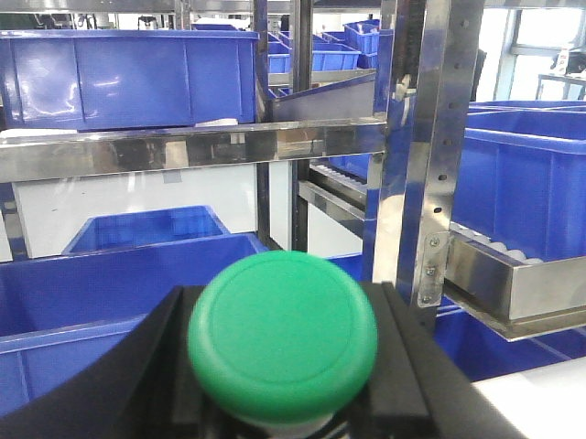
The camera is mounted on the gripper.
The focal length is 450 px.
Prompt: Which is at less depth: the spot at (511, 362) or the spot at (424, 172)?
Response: The spot at (424, 172).

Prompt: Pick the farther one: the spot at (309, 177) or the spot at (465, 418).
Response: The spot at (309, 177).

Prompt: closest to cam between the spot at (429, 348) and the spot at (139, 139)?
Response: The spot at (429, 348).

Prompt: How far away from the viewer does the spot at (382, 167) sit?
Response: 568mm.

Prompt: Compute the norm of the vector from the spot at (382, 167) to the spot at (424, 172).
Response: 87mm.

